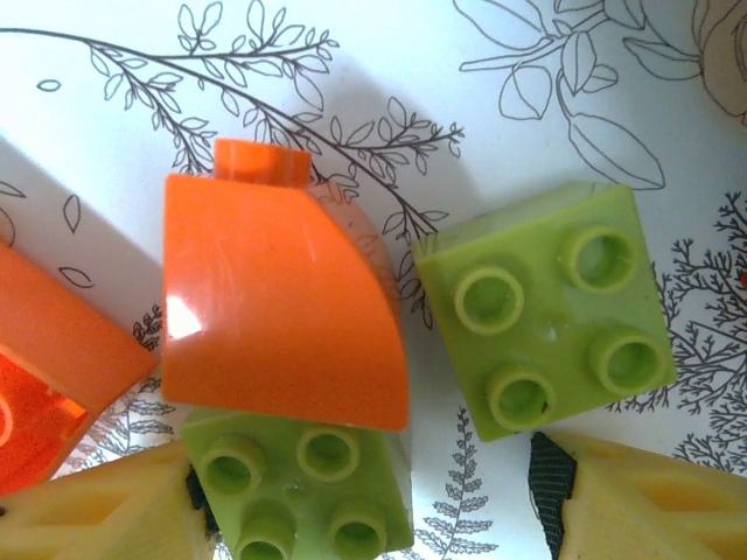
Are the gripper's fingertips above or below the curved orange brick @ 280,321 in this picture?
The gripper's fingertips appear below the curved orange brick @ 280,321 in the picture.
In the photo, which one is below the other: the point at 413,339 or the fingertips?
In the photo, the fingertips are below the point at 413,339.
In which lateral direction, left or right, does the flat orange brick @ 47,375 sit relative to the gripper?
Left.
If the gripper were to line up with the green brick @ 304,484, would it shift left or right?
Left for the green brick @ 304,484.
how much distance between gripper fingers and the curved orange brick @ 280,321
My estimate: 5 centimetres.
